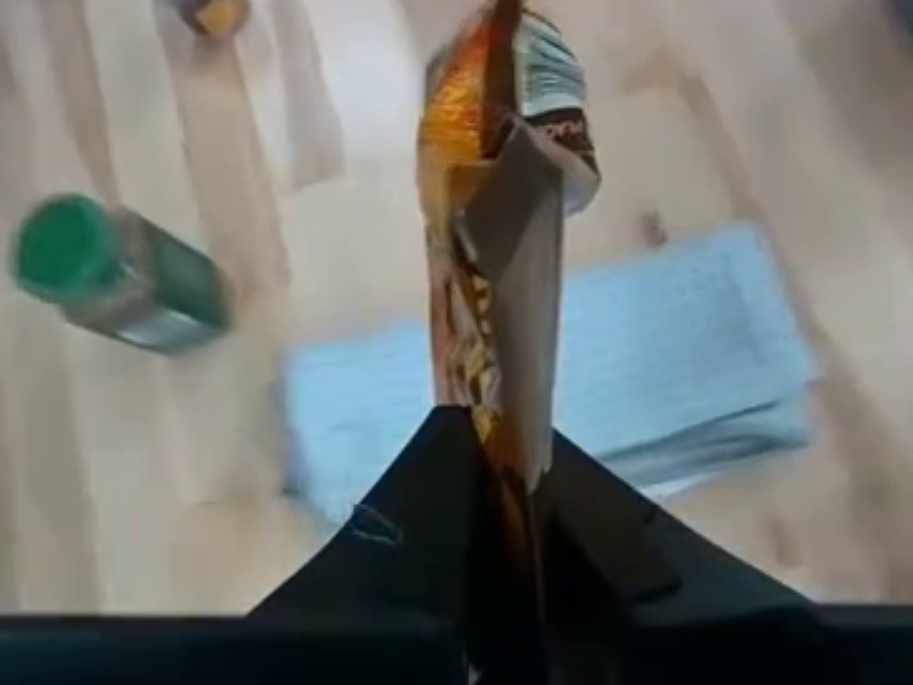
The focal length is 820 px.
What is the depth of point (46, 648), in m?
0.034
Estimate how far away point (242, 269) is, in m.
0.422
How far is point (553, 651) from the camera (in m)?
0.076
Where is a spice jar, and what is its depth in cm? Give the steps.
Pixel: (129, 279)
Endpoints: (103, 334), (142, 218)
Size in pixels = √((142 − 103)² + (334 − 218)²) = 122 px
Actual size ≈ 5.4 cm
Distance from the camera = focal length × actual size / size in pixels = 820 × 5.4 / 122 = 36.3 cm
